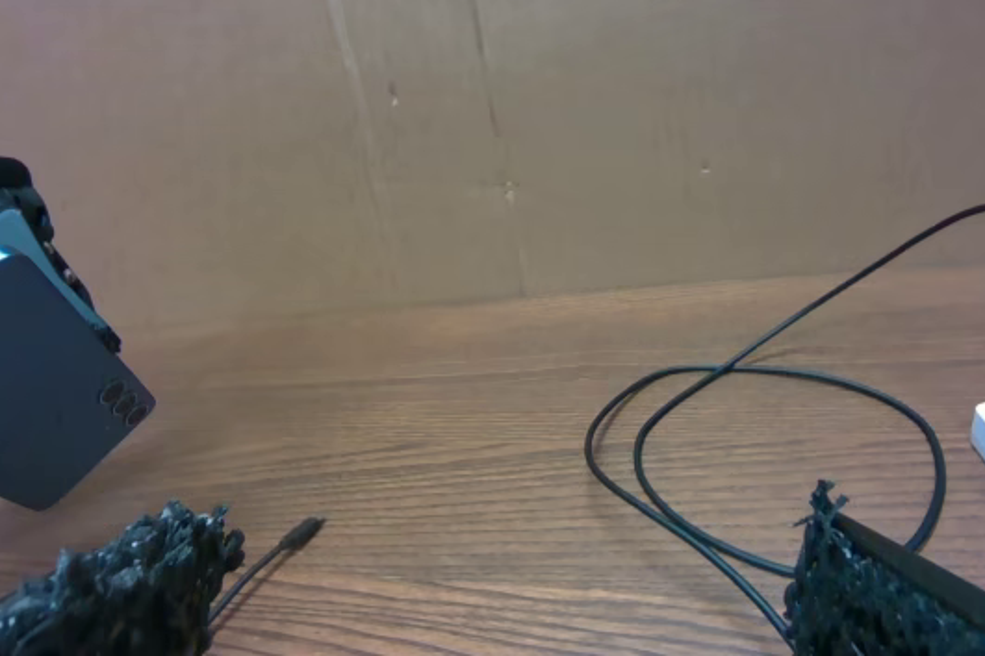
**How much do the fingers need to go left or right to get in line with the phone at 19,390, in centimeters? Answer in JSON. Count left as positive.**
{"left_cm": 20.9}

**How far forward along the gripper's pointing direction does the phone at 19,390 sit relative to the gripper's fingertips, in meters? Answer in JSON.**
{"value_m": 0.142}

